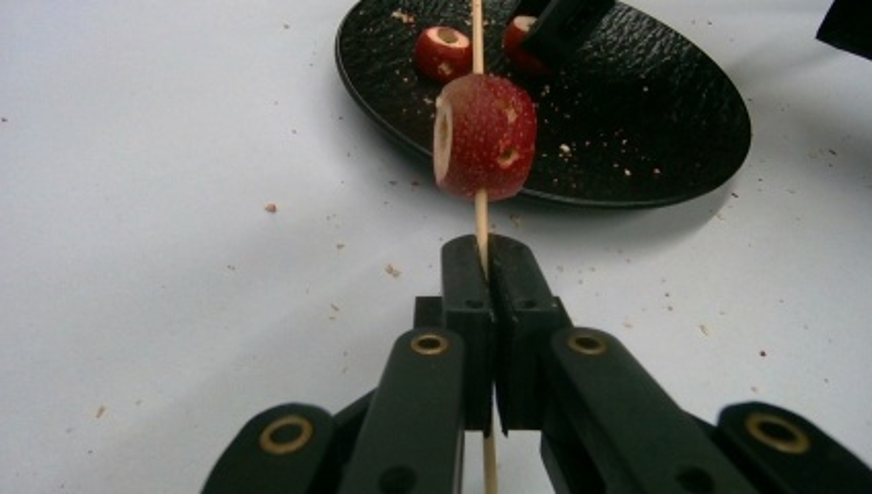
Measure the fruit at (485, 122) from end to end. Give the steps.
Physical size ≈ 2.2 cm
Endpoints: (485, 75), (485, 190)
Size in pixels = 190 − 75 = 115 px
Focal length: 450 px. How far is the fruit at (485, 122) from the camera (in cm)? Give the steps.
Depth = focal length × physical size / size in pixels = 450 × 2.2 / 115 = 8.6 cm
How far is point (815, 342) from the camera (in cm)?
16.6
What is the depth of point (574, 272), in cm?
17.2
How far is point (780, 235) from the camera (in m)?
0.201
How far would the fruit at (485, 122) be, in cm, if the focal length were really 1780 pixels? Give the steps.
Depth = focal length × physical size / size in pixels = 1780 × 2.2 / 115 = 34.1 cm
